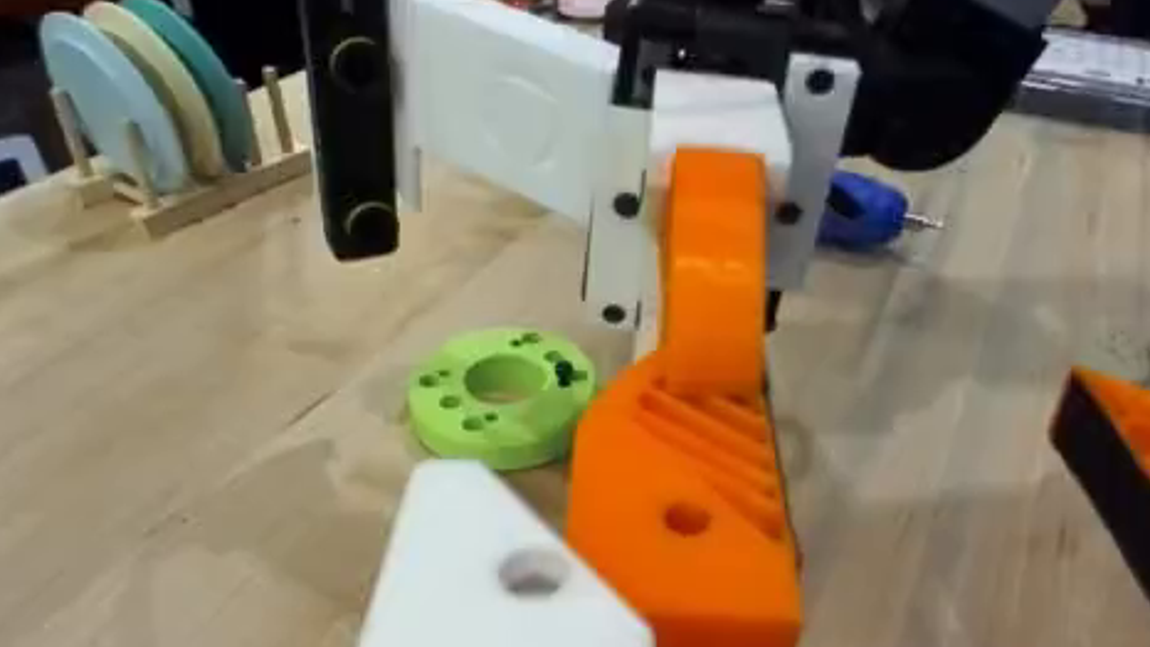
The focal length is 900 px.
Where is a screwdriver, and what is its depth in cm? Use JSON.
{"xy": [867, 218], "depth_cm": 55.0}
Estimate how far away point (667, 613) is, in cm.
13.9
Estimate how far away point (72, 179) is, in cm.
59.5
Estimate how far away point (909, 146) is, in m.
0.35
